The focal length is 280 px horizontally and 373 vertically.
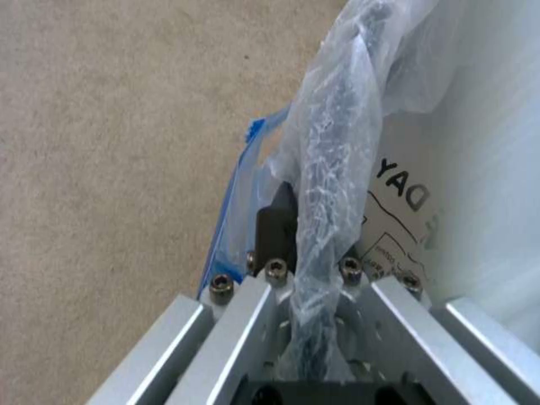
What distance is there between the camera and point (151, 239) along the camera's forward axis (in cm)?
42.7

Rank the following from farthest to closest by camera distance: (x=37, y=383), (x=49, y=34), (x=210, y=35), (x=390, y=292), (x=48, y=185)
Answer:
(x=210, y=35) → (x=49, y=34) → (x=48, y=185) → (x=37, y=383) → (x=390, y=292)

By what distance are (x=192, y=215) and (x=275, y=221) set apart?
358 millimetres

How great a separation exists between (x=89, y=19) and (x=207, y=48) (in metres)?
0.236

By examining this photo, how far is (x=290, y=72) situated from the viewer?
64.4 cm

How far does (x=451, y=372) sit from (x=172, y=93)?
56.6 centimetres

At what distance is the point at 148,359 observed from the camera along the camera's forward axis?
6.8 centimetres

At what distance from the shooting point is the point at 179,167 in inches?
19.08

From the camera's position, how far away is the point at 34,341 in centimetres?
34.5

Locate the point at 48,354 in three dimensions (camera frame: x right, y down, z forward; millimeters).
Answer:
(-283, 142, 345)

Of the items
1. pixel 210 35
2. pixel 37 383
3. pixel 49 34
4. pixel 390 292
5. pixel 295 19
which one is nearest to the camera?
pixel 390 292

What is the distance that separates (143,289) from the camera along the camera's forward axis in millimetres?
401

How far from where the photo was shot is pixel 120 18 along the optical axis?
57.9 centimetres

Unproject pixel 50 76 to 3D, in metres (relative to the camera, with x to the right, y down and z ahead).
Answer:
(-0.383, -0.168, 0.472)

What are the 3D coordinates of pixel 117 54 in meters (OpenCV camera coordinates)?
(-0.303, -0.222, 0.537)

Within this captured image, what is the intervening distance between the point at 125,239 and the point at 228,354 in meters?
0.405

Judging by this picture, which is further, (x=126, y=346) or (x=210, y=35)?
(x=210, y=35)

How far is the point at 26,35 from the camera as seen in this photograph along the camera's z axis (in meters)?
0.499

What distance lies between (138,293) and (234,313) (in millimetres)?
373

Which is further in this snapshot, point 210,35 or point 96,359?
point 210,35

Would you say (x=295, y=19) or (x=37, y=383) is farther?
(x=295, y=19)

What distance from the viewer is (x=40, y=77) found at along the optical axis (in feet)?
1.532

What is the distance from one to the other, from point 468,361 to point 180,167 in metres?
0.475
